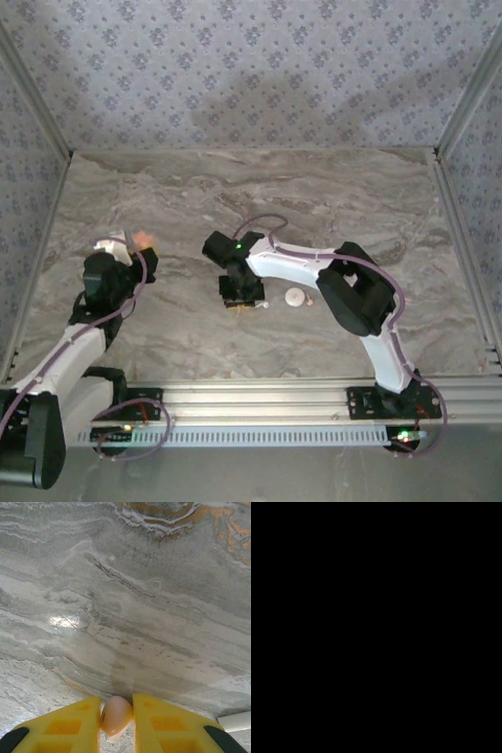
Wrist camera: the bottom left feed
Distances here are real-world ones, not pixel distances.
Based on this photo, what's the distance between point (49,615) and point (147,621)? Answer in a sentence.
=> A string stretched from point (49,615) to point (147,621) would measure 3.8 centimeters.
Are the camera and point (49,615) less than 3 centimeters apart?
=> Nope
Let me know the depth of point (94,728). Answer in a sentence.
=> Point (94,728) lies at roughly 6.7 centimeters from the camera.
